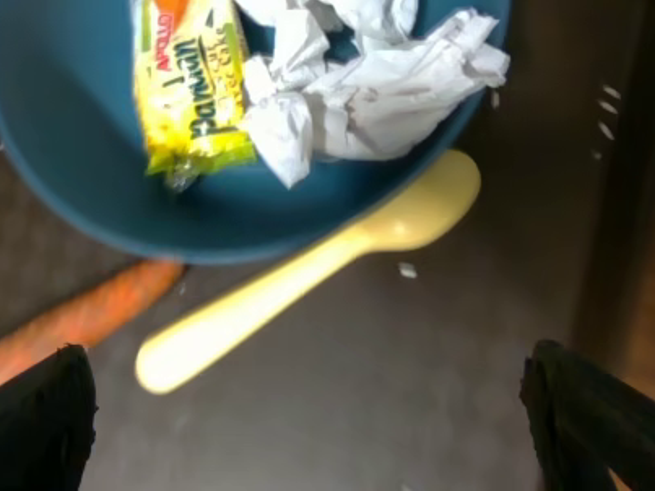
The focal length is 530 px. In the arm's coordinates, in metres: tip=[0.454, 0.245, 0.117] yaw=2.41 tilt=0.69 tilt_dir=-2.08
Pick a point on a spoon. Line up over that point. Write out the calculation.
Spoon: at (304, 272)
Spot straight below the gripper: (353, 354)
Offset right in the image ≈ -0.018 m
Offset up in the image ≈ 0.032 m
Image right, in the arm's axes = (cos(yaw), sin(yaw)) = (cos(2.41), sin(2.41)) = (-0.744, 0.668)
Image up, in the arm's axes = (-sin(yaw), cos(yaw)) = (-0.668, -0.744)
Move = offset right * image right + offset up * image up = -0.018 * (-0.744, 0.668) + 0.032 * (-0.668, -0.744) = (-0.008, -0.036) m
Goal = tip + move = (0.454, 0.245) + (-0.008, -0.036) = (0.446, 0.209) m
Distance to move = sqrt((-0.008)^2 + (-0.036)^2) = 0.037 m
Lined up before the move (within 0.02 m)? 0.037 >= 0.02, so no
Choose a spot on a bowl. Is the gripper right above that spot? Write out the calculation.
Bowl: at (77, 85)
Spot straight below the gripper: (353, 354)
Offset right in the image ≈ -0.118 m
Offset up in the image ≈ 0.113 m
Image right, in the arm's axes = (cos(yaw), sin(yaw)) = (cos(2.41), sin(2.41)) = (-0.744, 0.668)
Image up, in the arm's axes = (-sin(yaw), cos(yaw)) = (-0.668, -0.744)
Move = offset right * image right + offset up * image up = -0.118 * (-0.744, 0.668) + 0.113 * (-0.668, -0.744) = (0.012, -0.163) m
Goal = tip + move = (0.454, 0.245) + (0.012, -0.163) = (0.466, 0.082) m
Distance to move = sqrt(0.012^2 + (-0.163)^2) = 0.163 m
Lined up (within 0.02 m)? 0.163 >= 0.02, so no
